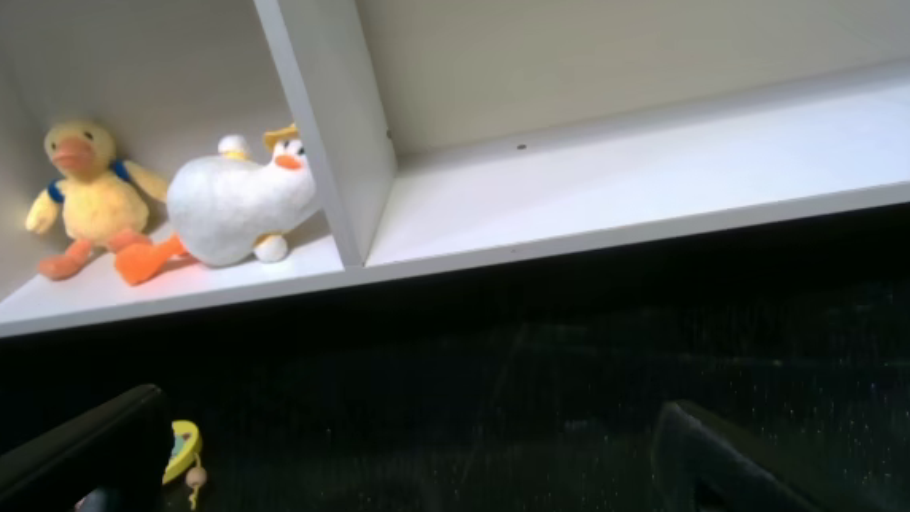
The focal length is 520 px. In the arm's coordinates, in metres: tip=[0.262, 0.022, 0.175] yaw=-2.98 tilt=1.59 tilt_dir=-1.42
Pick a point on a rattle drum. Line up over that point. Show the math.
Rattle drum: at (185, 457)
Spot straight below the gripper: below the image
Error right in the image ~ -0.194 m
Error up in the image ~ 0.151 m
Image right, in the arm's axes = (cos(yaw), sin(yaw)) = (cos(-2.98), sin(-2.98)) = (-0.987, -0.161)
Image up, in the arm's axes = (-sin(yaw), cos(yaw)) = (0.161, -0.987)
Move = error right * image right + error up * image up = -0.194 * (-0.987, -0.161) + 0.151 * (0.161, -0.987) = (0.216, -0.118) m
New position = tip + move = (0.262, 0.022) + (0.216, -0.118) = (0.478, -0.096) m
Length of the move = sqrt(0.216**2 + (-0.118)**2) = 0.246 m
Lined up already (within 0.02 m)? 0.246 >= 0.02, so no
